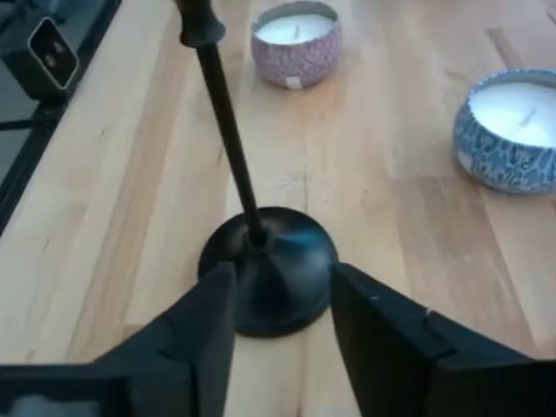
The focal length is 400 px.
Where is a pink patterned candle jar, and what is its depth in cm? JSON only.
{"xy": [297, 29], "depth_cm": 26.8}
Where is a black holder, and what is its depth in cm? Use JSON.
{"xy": [275, 243], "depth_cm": 17.9}
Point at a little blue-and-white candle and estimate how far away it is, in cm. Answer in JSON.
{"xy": [528, 113], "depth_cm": 18.9}
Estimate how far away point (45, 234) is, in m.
0.238
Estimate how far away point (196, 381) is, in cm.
6.0
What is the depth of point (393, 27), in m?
0.303
